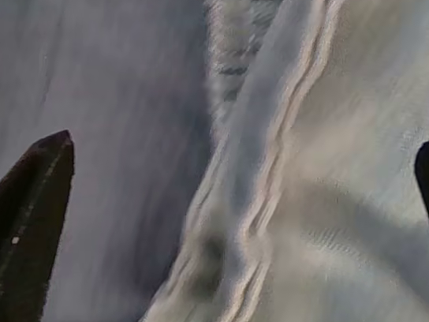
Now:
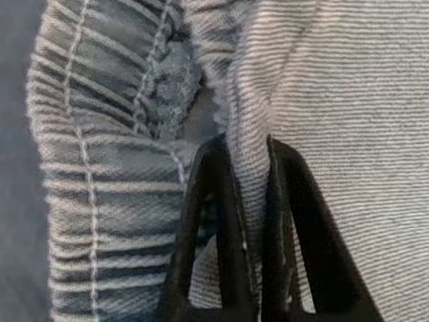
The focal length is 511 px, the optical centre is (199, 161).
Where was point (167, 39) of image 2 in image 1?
out of view
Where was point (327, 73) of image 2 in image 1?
out of view
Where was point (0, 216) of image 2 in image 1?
[153, 35]
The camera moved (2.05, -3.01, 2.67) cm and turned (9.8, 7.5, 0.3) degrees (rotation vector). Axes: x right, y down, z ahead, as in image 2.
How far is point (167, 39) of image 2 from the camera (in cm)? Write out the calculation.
Same point in image 1: out of view, so can't triangulate
Estimated depth ≈ 14.4 cm
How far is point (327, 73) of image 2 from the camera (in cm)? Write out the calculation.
Same point in image 1: out of view, so can't triangulate
Estimated depth ≈ 14.7 cm
